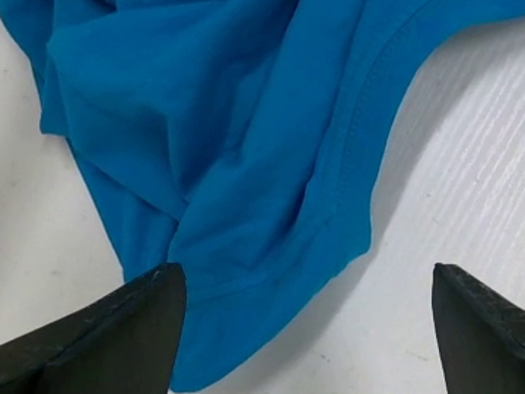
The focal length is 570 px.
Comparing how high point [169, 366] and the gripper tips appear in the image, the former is lower.
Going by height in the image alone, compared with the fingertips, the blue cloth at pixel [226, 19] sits higher.
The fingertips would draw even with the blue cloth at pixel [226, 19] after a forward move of 11 centimetres.
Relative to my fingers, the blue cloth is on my left.
